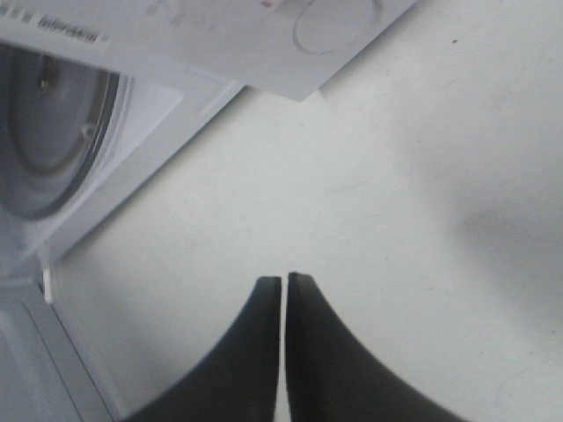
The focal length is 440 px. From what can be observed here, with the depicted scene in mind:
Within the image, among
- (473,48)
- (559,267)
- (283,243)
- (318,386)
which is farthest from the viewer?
(283,243)

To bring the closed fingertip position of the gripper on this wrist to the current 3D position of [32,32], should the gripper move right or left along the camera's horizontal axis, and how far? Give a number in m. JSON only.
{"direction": "left", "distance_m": 0.079}

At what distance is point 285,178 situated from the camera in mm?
252

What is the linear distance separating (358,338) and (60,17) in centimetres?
18.2

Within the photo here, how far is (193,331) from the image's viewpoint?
28.9cm

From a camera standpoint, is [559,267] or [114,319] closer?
[559,267]

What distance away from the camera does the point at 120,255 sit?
0.350 m

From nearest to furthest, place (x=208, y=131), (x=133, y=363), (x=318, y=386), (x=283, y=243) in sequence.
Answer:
(x=318, y=386) < (x=283, y=243) < (x=208, y=131) < (x=133, y=363)

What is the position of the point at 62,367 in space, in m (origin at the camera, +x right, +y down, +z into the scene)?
(-0.176, 0.140, 0.358)

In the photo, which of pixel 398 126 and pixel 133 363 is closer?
pixel 398 126

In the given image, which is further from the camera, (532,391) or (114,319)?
(114,319)

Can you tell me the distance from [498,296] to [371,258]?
0.057 m

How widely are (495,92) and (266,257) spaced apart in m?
0.145

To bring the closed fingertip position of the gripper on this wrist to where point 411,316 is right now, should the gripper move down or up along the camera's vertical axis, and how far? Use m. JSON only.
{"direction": "down", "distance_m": 0.024}

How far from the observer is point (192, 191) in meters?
0.303

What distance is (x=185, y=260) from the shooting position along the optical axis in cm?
30.1

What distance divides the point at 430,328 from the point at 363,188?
0.071 m

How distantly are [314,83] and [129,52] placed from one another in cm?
9.1

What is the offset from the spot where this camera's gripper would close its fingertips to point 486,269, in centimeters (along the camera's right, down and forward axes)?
(8.4, 0.0, 6.1)

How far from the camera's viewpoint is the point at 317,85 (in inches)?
8.64

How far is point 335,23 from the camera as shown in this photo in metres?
0.181

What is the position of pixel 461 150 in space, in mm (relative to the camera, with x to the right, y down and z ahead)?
(78, -19, 192)

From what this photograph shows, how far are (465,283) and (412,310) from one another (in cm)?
2.7

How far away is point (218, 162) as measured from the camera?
289 millimetres

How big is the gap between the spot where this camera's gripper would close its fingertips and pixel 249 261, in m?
0.146

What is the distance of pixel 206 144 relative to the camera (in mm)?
297

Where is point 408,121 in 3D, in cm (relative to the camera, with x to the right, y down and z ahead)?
(6.0, -3.4, 20.8)
